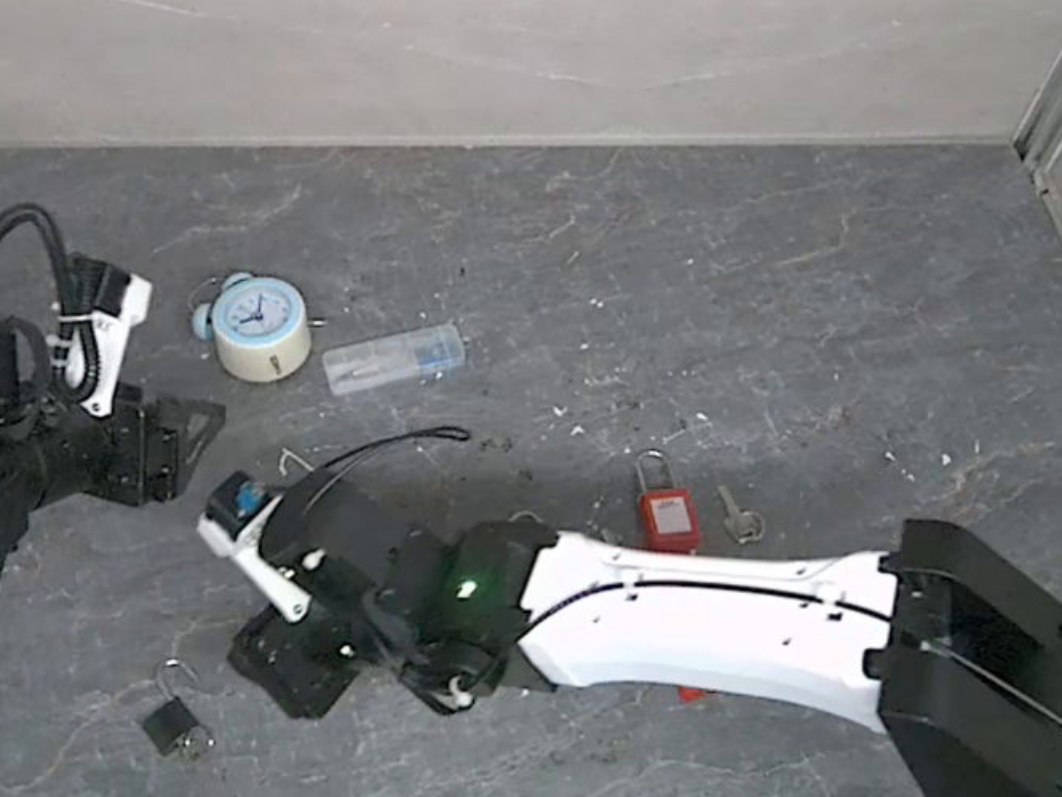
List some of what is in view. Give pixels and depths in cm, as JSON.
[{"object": "small black padlock", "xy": [171, 724], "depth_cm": 85.9}]
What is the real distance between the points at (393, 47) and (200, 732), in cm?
65.9
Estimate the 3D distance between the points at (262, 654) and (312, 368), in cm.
37.5
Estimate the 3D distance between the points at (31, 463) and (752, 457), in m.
0.617
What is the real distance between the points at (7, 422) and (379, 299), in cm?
49.6
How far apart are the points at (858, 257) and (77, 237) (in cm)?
77.7
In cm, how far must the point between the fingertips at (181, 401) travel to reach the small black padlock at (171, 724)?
24.7
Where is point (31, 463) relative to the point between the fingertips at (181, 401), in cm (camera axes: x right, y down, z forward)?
-5.2, 1.5, -15.6
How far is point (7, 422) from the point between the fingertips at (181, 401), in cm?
17.5
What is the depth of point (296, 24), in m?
1.158
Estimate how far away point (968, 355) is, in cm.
107.5
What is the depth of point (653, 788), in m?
0.830
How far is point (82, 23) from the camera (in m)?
1.151
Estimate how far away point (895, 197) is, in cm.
119.4
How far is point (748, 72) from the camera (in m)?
1.207
